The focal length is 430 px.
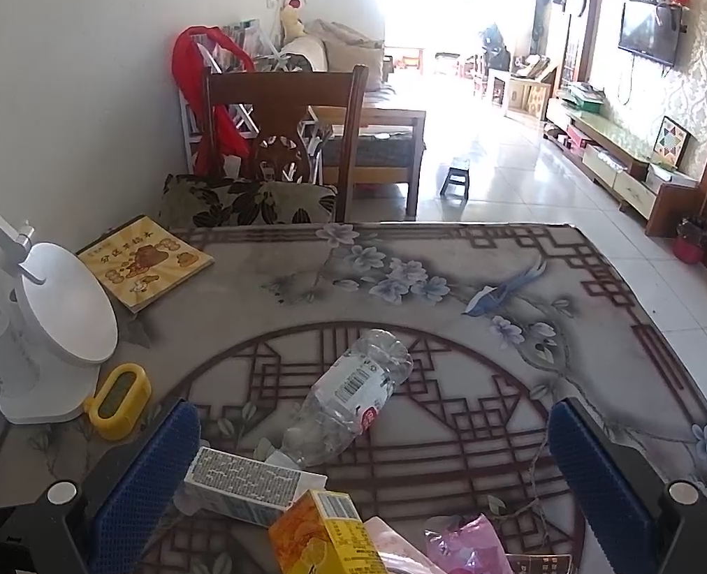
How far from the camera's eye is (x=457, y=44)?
4.492 meters

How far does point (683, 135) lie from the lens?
211.4cm

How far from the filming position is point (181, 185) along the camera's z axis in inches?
34.05

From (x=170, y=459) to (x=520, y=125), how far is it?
14.628 ft

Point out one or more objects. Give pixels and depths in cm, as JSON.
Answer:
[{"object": "bench", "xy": [455, 175], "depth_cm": 249.0}]

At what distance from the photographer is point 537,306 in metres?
0.542

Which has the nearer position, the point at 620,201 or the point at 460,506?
the point at 460,506

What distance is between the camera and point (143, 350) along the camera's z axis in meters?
0.470

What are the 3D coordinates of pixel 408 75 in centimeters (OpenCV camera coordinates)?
(65.2, -261.1, 481.0)

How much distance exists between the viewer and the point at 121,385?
1.294 feet

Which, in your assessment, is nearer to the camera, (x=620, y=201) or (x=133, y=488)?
(x=133, y=488)

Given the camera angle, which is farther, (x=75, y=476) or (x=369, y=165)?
(x=369, y=165)

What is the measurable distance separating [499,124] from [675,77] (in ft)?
6.203

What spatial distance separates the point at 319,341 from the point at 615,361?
0.367m

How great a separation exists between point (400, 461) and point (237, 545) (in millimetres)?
164

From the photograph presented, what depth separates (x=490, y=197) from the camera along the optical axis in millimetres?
2501

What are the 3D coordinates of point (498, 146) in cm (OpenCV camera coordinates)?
(120.2, -117.8, 331.3)

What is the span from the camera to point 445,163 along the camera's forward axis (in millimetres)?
2738
